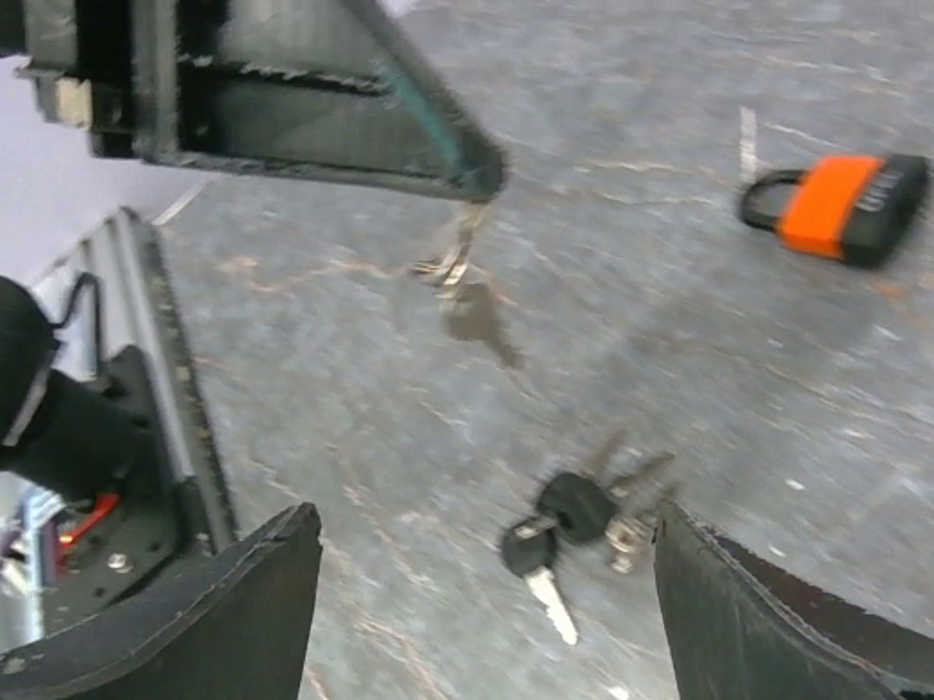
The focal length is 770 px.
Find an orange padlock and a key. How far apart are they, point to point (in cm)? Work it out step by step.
Orange padlock: at (845, 218), depth ≈ 29.4 cm
Key: at (531, 545), depth ≈ 30.6 cm
Offset in the image plane ≈ 17.5 cm
Depth offset = 30.6 - 29.4 = 1.2 cm
Distance = √(offset in the image plane² + depth offset²) = √(17.5² + 1.2²) = 17.5 cm
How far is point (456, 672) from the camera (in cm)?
30.2
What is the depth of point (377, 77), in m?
0.19
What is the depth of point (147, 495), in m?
0.43
